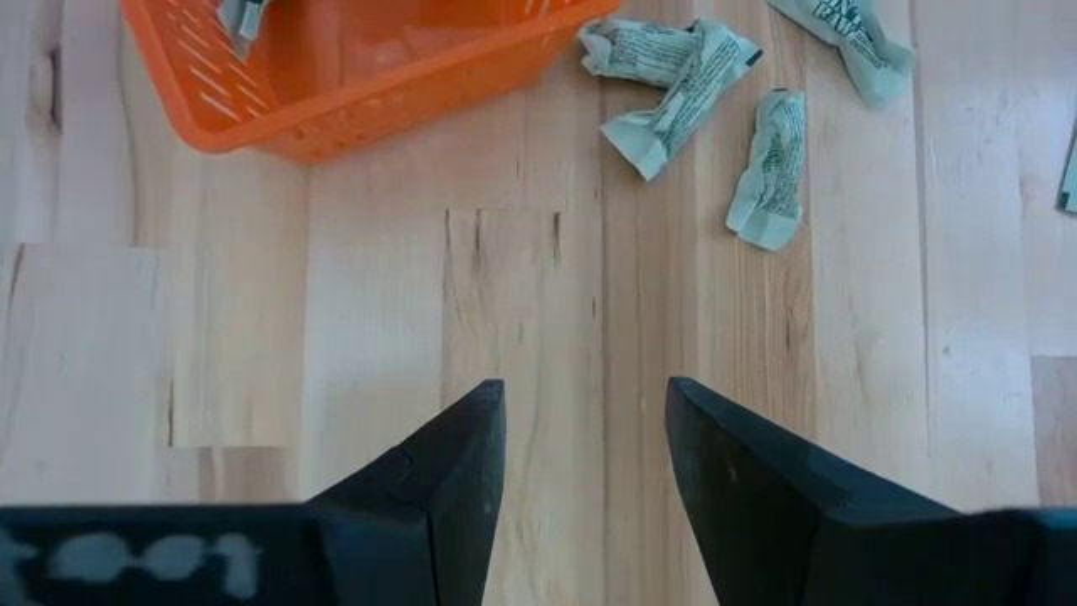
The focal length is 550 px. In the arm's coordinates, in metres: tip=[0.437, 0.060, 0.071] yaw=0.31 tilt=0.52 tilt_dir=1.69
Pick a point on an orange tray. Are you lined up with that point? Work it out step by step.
Orange tray: at (312, 69)
Spot straight below the gripper: (551, 401)
Gap right in the image ~ -0.080 m
Gap up in the image ~ 0.108 m
Image right, in the arm's axes = (cos(yaw), sin(yaw)) = (cos(0.31), sin(0.31)) = (0.952, 0.305)
Image up, in the arm's axes = (-sin(yaw), cos(yaw)) = (-0.305, 0.952)
Move = gap right * image right + gap up * image up = -0.080 * (0.952, 0.305) + 0.108 * (-0.305, 0.952) = (-0.109, 0.078) m
New position = tip + move = (0.437, 0.060) + (-0.109, 0.078) = (0.328, 0.138) m
Distance to move = sqrt((-0.109)**2 + 0.078**2) = 0.134 m
Lined up (within 0.02 m)? 0.134 >= 0.02, so no
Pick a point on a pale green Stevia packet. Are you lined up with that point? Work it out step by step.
Pale green Stevia packet: at (764, 211)
Spot straight below the gripper: (551, 401)
Gap right in the image ~ 0.074 m
Gap up in the image ~ 0.065 m
Image right, in the arm's axes = (cos(yaw), sin(yaw)) = (cos(0.31), sin(0.31)) = (0.952, 0.305)
Image up, in the arm's axes = (-sin(yaw), cos(yaw)) = (-0.305, 0.952)
Move = gap right * image right + gap up * image up = 0.074 * (0.952, 0.305) + 0.065 * (-0.305, 0.952) = (0.051, 0.084) m
New position = tip + move = (0.437, 0.060) + (0.051, 0.084) = (0.488, 0.144) m
Distance to move = sqrt(0.051**2 + 0.084**2) = 0.098 m
Lined up (within 0.02 m)? 0.098 >= 0.02, so no
